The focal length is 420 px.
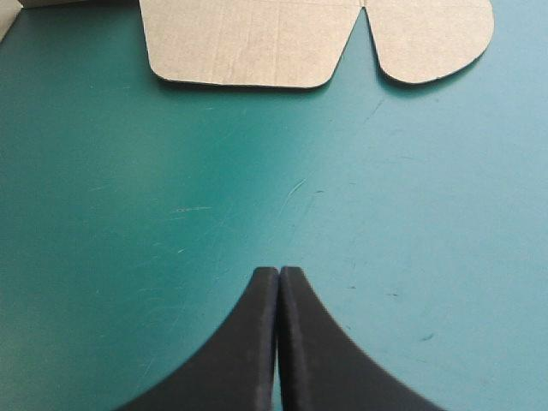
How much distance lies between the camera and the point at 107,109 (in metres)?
0.275

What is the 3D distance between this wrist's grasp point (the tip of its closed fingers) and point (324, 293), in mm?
88

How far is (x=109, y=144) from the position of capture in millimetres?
260

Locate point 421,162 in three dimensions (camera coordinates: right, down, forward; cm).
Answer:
(8.5, -1.3, 24.4)

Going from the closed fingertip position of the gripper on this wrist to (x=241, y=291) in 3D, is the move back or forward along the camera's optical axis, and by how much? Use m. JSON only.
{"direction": "forward", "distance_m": 0.085}

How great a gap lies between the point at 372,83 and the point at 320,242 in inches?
4.76

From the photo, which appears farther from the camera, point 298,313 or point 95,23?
point 95,23

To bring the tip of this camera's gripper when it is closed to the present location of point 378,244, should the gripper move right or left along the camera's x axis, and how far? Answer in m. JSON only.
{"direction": "right", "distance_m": 0.053}

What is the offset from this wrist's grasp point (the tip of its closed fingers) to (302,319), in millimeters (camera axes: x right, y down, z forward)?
(5, -4, -33)

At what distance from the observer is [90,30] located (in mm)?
316

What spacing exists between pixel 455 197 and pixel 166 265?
15.7cm

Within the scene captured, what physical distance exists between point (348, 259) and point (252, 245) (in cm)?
5.0

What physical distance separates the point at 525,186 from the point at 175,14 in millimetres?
259

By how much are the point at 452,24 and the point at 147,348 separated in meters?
0.288

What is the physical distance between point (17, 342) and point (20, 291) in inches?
0.98

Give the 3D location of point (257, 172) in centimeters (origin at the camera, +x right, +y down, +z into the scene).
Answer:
(-0.9, -0.8, 24.4)

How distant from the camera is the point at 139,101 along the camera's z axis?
0.278 metres

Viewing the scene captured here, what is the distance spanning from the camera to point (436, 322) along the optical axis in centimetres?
19.6

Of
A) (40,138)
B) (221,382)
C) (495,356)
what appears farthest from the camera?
(40,138)

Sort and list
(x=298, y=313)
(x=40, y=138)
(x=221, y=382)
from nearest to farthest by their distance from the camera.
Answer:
1. (x=221, y=382)
2. (x=298, y=313)
3. (x=40, y=138)

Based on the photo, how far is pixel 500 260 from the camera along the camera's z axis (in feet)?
0.691

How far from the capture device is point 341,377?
0.225 feet

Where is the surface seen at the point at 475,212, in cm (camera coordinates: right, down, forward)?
(10.7, 1.4, 22.5)

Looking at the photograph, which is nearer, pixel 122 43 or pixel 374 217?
pixel 374 217

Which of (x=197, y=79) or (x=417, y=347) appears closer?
(x=417, y=347)

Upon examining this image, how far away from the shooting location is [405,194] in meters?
0.233

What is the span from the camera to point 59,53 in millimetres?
304
